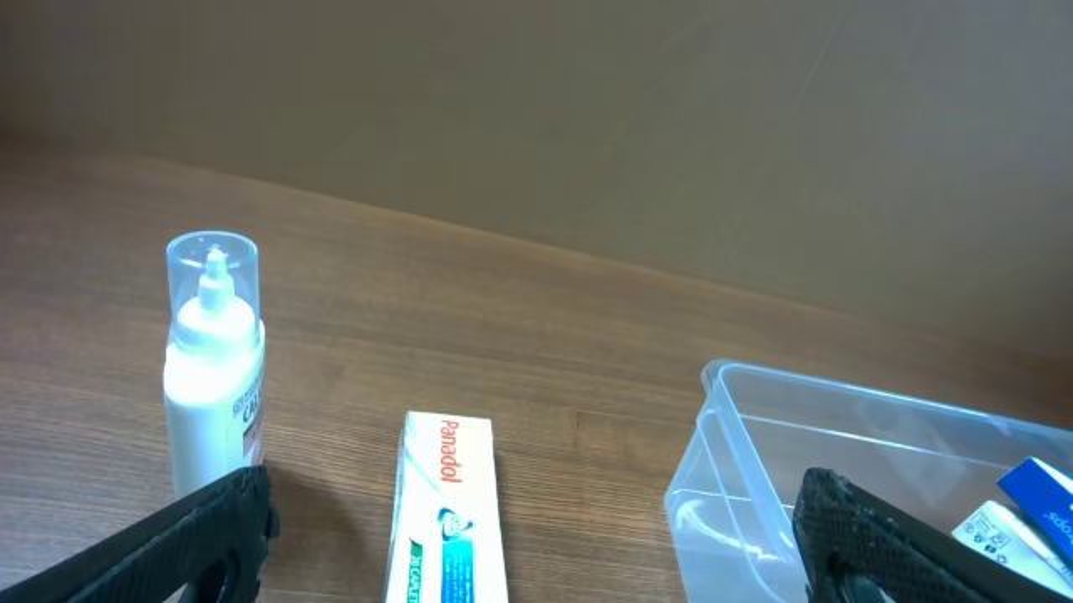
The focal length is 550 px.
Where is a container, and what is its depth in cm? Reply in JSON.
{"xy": [922, 451], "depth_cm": 32.8}
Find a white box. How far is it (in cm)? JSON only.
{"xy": [445, 558], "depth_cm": 23.7}
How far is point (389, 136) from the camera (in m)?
0.554
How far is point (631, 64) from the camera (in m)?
0.521
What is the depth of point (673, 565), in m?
0.298
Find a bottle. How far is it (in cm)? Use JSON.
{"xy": [213, 359], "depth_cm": 19.8}
